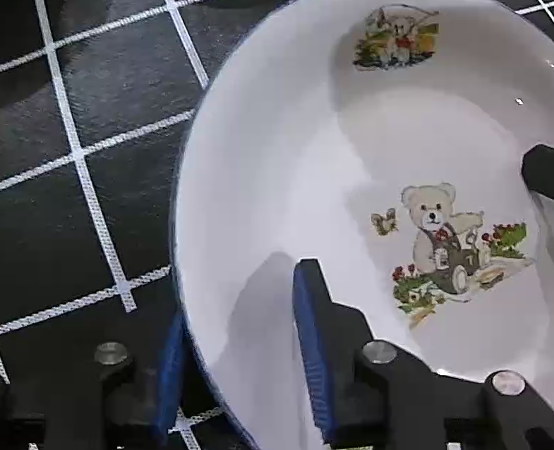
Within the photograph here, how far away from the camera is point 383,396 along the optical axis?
0.074 meters

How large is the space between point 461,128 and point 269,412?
0.392 ft

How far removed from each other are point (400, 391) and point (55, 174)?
0.395 ft

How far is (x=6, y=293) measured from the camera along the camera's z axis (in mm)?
119

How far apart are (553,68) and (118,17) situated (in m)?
0.174

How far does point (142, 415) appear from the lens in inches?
2.69

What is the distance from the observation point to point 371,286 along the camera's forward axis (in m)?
0.133

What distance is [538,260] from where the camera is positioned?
5.74 inches

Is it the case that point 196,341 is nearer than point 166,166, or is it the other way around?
point 196,341

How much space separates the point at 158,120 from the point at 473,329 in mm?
130

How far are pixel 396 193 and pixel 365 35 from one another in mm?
55

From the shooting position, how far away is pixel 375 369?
7.7 centimetres

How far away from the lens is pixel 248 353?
10.2 cm

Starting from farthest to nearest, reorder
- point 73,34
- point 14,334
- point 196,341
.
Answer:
point 73,34 > point 14,334 > point 196,341

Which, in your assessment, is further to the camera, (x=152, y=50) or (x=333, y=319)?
(x=152, y=50)

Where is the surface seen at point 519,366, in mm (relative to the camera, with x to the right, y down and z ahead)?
(89, 55, 135)

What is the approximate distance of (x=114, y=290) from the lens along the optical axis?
12.6 cm

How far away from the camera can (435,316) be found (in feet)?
0.441

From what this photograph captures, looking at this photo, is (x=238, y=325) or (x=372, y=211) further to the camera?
(x=372, y=211)

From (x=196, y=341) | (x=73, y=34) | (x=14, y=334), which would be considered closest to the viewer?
(x=196, y=341)

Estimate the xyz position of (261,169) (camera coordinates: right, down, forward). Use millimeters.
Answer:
(-4, -16, 125)

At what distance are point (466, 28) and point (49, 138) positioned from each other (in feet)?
0.516

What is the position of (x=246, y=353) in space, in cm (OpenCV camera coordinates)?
(-0.7, 3.1, 10.2)
